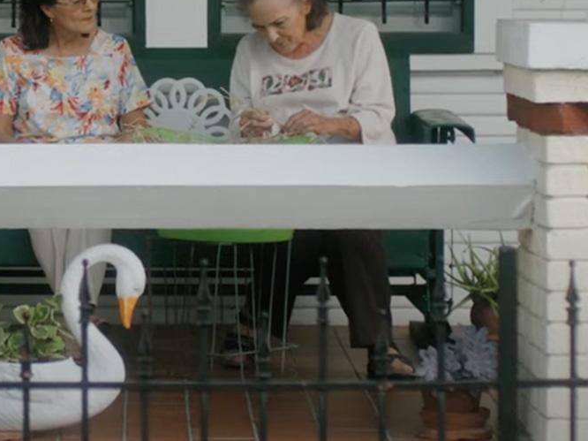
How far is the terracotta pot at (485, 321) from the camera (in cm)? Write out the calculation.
Edge pixels: (472, 299), (497, 341)
Real size: about 15.3 cm
Apparent size = sqrt((497 - 472)^2 + (341 - 299)^2) = 49 px
Focal length: about 1940 px
Depth = focal length * real size / apparent size = 1940 * 15.3 / 49 = 605.8 cm
